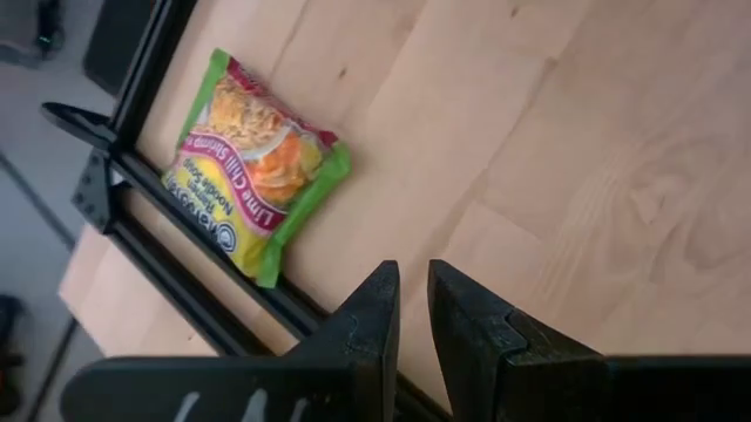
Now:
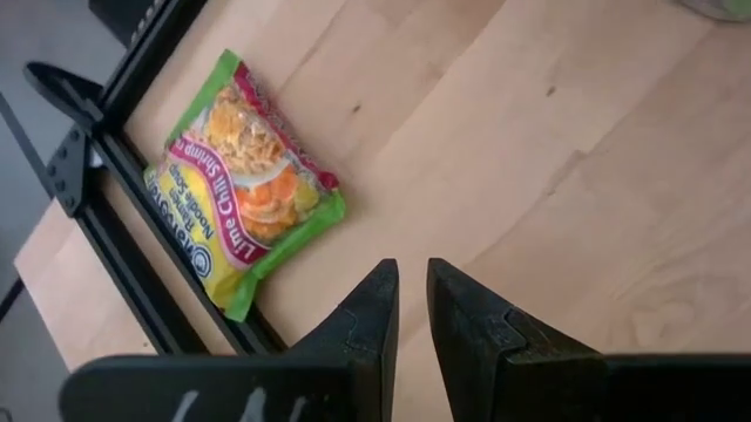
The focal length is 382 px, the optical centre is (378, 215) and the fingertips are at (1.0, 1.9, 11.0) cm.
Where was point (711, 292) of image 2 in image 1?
[698, 155]
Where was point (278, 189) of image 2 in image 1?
[284, 154]
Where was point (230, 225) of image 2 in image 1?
[247, 197]
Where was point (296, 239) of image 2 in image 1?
[309, 200]
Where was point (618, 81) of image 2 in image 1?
out of view
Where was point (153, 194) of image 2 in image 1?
[172, 190]
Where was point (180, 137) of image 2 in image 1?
[188, 135]
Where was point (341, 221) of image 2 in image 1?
[348, 177]
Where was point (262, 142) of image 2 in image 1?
[262, 117]
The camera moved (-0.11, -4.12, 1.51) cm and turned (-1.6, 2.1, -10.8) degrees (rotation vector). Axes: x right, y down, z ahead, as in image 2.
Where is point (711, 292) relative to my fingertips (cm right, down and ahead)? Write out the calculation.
Match in image 1: (698, 155)
Lens distortion: small
With the camera's turn undone = (698, 155) rotated by (1.6, -2.1, 10.8) degrees = (682, 204)
Parallax in y = 204 - 292 = -88 px
Pixels from centre = 204 - 215 = -11 px
Depth = (focal length * move down - pixels from centre * move ahead) / parallax = (382 * (-4.12) - (-11) * 1.51) / (-88) = (-1573.84 - (-16.61)) / (-88) = -1557.23 / (-88) = 17.7 cm
Right of the camera: about 15.7 cm
Down from the camera: about 3.6 cm
Offset = (right, down, depth) - fingertips = (15.7, 3.6, 17.7) - (1.0, 1.9, 11.0) = (14.7, 1.7, 6.7) cm
Between the fingers? no
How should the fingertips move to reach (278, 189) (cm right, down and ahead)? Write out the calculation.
Match in image 1: (284, 154)
Lens distortion: small
With the camera's turn undone = (284, 154) rotated by (1.6, -2.1, 10.8) degrees = (283, 124)
Parallax in y = 124 - 189 = -65 px
Pixels from centre = 124 - 215 = -91 px
Depth = (focal length * move down - pixels from centre * move ahead) / parallax = (382 * (-4.12) - (-91) * 1.51) / (-65) = (-1573.84 - (-137.41)) / (-65) = -1436.43 / (-65) = 22.1 cm
Right of the camera = (x - centre x) * depth / focal length = (278 - 378) * 22.1 / 382 = -5.8 cm
Down from the camera = (y - centre y) * depth / focal length = (189 - 215) * 22.1 / 382 = -1.5 cm
Offset = (right, down, depth) - fingertips = (-5.8, -1.5, 22.1) - (1.0, 1.9, 11.0) = (-6.8, -3.4, 11.1) cm
Between the fingers? no
